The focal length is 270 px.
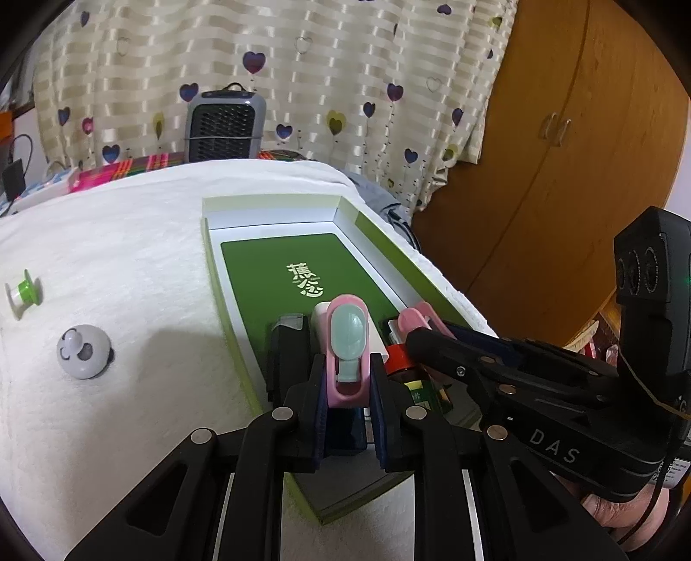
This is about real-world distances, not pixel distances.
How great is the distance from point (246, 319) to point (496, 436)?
15.5cm

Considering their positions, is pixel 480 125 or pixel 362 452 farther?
pixel 480 125

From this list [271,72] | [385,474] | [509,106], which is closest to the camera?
[385,474]

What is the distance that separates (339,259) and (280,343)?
127mm

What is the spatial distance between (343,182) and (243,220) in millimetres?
199

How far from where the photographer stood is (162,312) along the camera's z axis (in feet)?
0.494

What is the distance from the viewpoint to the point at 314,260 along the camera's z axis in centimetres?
23.2

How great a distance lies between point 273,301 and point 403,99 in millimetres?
833

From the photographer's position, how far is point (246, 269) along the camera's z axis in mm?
200

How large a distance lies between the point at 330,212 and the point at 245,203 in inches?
3.82

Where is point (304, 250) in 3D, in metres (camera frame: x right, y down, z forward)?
(-0.037, -0.039, 0.239)

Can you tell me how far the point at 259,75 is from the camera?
1.541 ft

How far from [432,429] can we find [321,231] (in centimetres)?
23.1

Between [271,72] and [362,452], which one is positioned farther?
[271,72]

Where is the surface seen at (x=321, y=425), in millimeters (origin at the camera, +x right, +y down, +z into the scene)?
(-7, 44, 79)

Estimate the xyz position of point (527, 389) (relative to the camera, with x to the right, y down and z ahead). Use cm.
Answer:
(7.3, 3.8, 8.3)

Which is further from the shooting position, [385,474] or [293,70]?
[293,70]

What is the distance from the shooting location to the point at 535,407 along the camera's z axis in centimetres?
6.9

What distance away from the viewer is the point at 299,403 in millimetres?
85

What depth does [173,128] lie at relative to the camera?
1.404 feet

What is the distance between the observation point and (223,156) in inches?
12.47

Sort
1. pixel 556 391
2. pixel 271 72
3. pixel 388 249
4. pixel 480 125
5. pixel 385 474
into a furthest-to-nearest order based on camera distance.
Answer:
pixel 480 125 → pixel 271 72 → pixel 388 249 → pixel 385 474 → pixel 556 391

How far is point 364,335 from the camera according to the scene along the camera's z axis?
117 mm
